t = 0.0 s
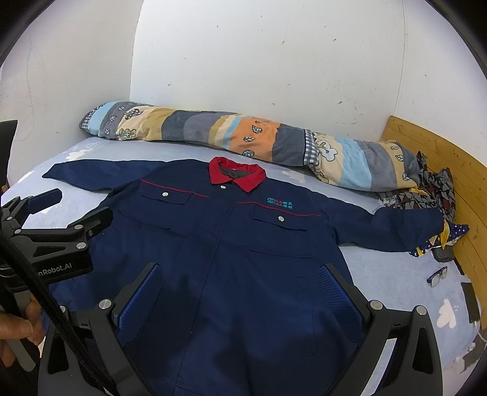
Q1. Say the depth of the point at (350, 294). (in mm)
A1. Approx. 75 millimeters

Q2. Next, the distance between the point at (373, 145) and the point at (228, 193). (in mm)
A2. Approx. 708 millimeters

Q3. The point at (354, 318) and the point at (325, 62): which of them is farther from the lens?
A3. The point at (325, 62)

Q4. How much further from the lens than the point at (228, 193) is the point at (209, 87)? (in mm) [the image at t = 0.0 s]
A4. Approx. 559 millimeters

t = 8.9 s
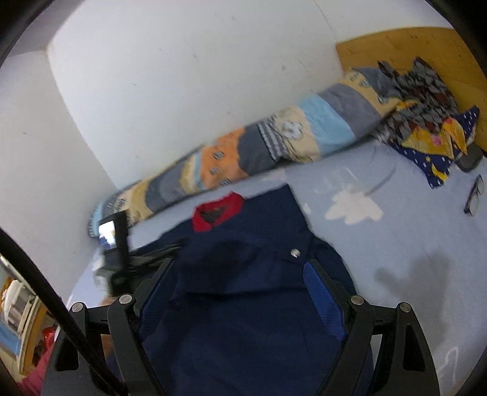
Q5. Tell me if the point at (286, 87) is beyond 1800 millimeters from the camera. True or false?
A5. False

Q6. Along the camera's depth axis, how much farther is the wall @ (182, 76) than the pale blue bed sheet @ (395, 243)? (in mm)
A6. Approx. 588 millimeters

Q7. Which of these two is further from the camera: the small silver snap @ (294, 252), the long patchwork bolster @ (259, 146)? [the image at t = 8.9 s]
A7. The long patchwork bolster

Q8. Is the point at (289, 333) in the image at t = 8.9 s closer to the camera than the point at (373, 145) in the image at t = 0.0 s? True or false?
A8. True

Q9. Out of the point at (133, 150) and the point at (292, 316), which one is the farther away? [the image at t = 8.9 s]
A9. The point at (133, 150)

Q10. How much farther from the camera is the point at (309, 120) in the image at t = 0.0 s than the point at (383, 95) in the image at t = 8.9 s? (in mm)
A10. 697 millimeters

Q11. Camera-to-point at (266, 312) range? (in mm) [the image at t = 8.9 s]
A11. Approx. 299 millimeters

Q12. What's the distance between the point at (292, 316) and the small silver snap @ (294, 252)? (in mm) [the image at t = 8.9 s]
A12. Approx. 133 millimeters

